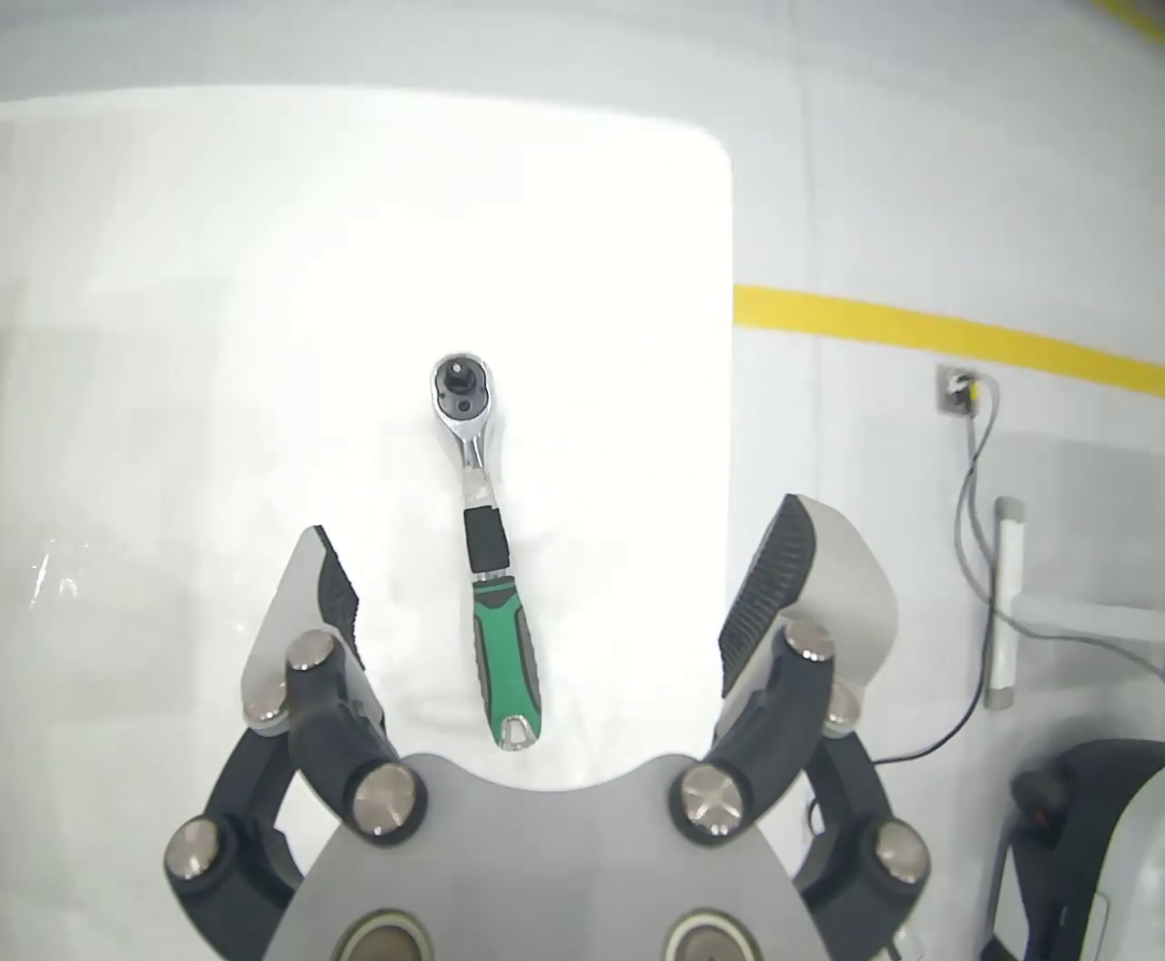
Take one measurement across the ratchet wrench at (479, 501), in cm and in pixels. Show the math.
Real span ≈ 19.2 cm
Endpoints: (456, 354), (518, 749)
Span in pixels = √((518 − 456)² + (749 − 354)²) = 400 px
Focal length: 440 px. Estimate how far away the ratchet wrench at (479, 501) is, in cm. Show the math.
Depth = focal length × real span ÷ span in pixels = 440 × 19.2 ÷ 400 = 21.1 cm
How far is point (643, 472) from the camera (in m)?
0.245
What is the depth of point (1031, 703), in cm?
91.8
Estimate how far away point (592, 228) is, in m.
0.245
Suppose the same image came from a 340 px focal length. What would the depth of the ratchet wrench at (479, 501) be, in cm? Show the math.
Depth = focal length × real span ÷ span in pixels = 340 × 19.2 ÷ 400 = 16.3 cm
